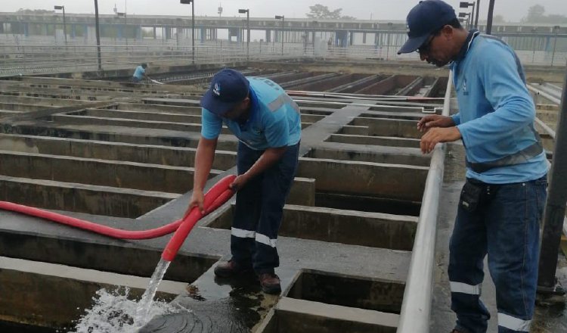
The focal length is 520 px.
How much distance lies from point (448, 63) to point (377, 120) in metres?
8.35

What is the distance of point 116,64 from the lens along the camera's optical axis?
25828mm

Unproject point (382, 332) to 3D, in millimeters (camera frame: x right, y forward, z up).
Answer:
(678, 3557, -1140)

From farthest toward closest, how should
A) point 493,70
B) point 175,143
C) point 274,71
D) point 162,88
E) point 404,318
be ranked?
point 274,71
point 162,88
point 175,143
point 493,70
point 404,318

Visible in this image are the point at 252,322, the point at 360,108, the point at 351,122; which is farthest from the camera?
the point at 360,108

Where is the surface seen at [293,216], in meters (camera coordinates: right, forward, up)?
(0.11, 5.80, -0.56)

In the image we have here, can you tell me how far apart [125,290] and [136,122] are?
6.65 m

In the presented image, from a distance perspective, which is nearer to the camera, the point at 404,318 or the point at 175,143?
the point at 404,318

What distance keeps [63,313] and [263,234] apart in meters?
1.88

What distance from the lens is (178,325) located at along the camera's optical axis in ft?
11.8

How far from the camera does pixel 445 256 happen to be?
15.5ft

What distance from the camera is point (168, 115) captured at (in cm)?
1113

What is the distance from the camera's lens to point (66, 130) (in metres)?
9.35

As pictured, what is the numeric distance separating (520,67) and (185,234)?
2.43 metres

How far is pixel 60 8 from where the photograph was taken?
38.5 meters

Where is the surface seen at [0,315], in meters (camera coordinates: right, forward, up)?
(-2.49, 4.55, -1.31)

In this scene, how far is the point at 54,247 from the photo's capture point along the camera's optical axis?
5.06 metres

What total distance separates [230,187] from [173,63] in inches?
1093

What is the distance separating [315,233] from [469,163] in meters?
2.88

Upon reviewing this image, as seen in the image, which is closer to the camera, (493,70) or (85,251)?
(493,70)

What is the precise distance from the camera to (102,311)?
4.04 meters

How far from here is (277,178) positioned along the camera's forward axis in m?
3.76

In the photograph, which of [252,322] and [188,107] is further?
[188,107]
